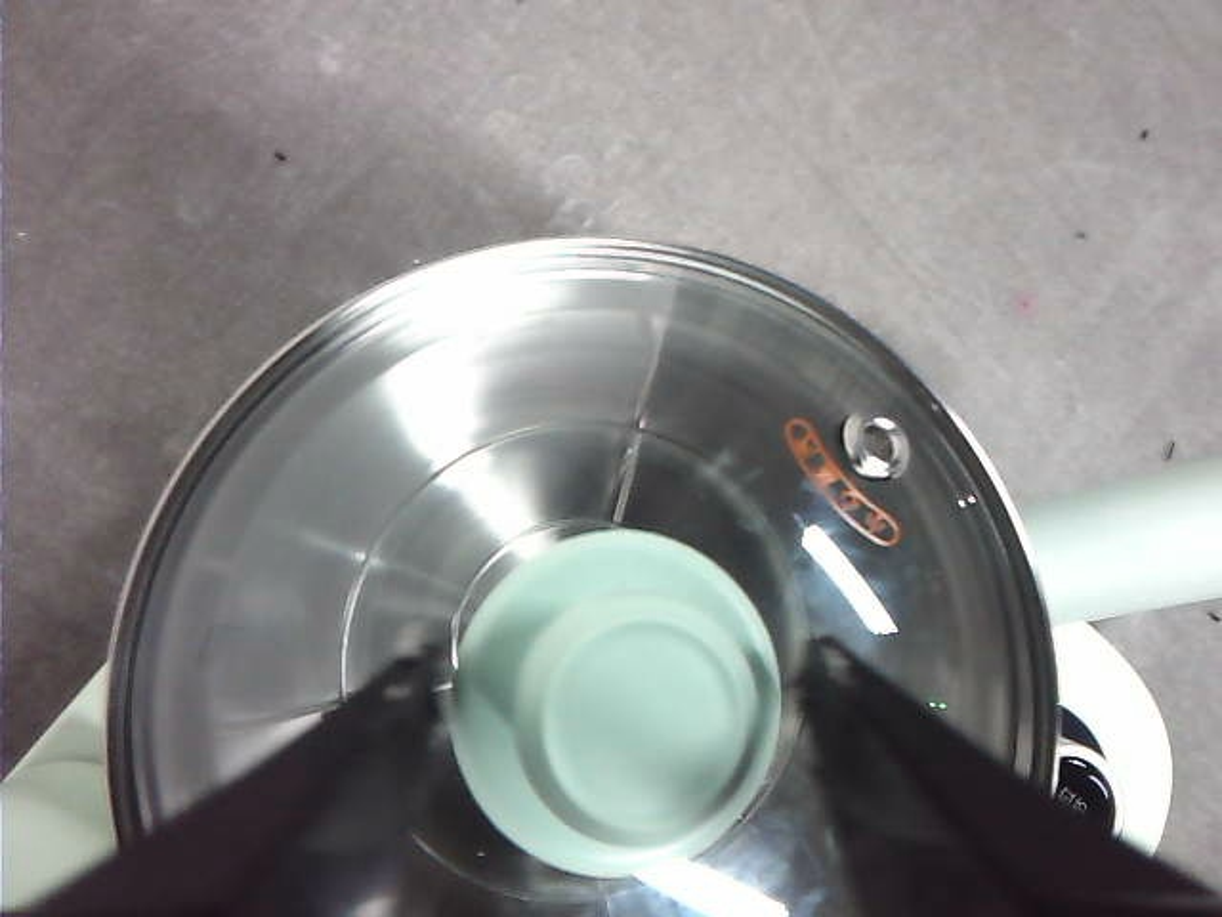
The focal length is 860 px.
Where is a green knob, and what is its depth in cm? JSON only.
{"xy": [623, 698], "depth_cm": 10.5}
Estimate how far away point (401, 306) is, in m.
0.147
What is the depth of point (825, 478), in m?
0.158
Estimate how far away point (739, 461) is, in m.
0.160
